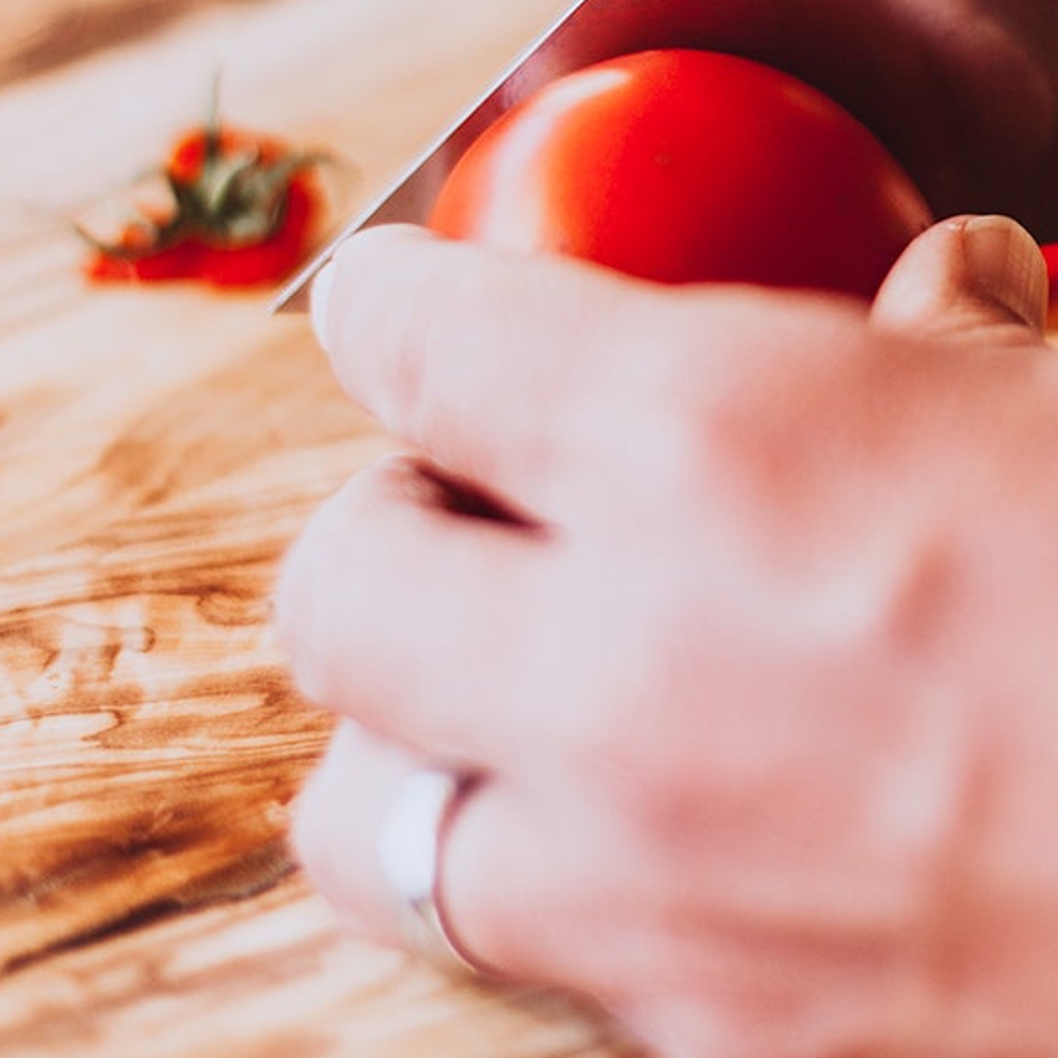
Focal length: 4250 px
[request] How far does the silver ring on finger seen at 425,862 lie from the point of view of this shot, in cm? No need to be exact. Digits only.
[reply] 39
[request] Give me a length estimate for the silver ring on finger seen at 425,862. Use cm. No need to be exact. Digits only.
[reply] 2
